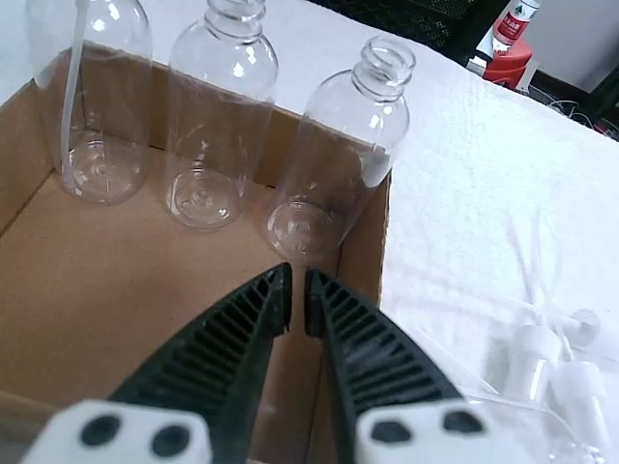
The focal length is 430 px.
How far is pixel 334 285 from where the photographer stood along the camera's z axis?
0.425ft

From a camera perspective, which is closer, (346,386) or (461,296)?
(346,386)

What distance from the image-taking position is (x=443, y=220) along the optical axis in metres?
0.304

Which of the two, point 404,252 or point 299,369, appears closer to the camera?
point 299,369

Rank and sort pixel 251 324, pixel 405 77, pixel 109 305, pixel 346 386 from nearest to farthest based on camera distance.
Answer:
pixel 346 386 → pixel 251 324 → pixel 405 77 → pixel 109 305

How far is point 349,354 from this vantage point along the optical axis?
0.099 metres

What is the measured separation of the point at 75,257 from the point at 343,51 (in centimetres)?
30.0

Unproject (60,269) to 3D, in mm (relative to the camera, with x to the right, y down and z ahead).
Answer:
(-114, 16, 194)

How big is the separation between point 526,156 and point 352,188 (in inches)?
10.71

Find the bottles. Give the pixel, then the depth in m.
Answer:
(218, 107), 0.172 m

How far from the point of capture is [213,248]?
0.228m

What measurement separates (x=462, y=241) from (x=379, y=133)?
0.519 feet

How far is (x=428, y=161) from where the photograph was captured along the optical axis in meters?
0.341

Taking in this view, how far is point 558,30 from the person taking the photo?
5.445ft

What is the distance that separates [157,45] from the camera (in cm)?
32.0

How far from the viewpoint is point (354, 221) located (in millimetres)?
219

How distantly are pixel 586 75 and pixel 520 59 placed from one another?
1.030 ft

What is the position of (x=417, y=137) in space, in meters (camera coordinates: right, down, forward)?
(0.082, -0.077, 0.356)
